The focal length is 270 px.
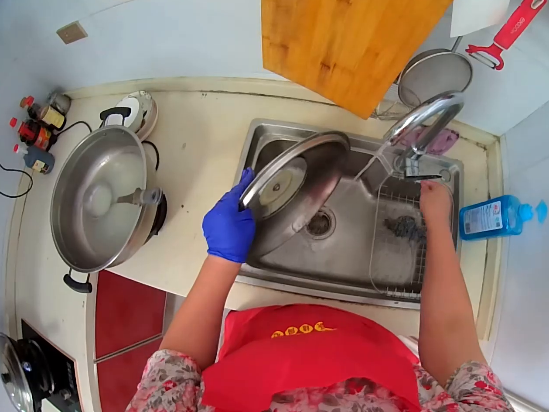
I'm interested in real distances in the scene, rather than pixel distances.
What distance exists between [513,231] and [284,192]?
20.88 inches

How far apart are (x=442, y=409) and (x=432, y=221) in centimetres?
33.9

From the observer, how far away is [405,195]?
0.703m

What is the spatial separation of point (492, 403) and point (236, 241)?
37.5 centimetres

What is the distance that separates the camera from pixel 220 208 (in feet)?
1.280

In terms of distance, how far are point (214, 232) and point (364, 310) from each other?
1.327ft

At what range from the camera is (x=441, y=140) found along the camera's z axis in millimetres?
648

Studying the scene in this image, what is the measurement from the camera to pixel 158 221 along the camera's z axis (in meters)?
0.623

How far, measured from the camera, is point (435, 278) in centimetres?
38.2

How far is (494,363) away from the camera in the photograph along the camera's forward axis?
1.346 feet

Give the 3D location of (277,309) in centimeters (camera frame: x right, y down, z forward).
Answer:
(0.2, 19.6, 48.8)

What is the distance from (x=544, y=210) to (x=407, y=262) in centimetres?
47.2

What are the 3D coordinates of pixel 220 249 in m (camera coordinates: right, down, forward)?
(-0.080, 0.062, 0.383)

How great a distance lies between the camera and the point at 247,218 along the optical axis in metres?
0.391

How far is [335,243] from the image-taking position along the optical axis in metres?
0.833

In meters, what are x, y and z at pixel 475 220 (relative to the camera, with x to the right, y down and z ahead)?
(0.485, 0.029, 0.523)

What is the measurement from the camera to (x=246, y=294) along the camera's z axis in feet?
1.979
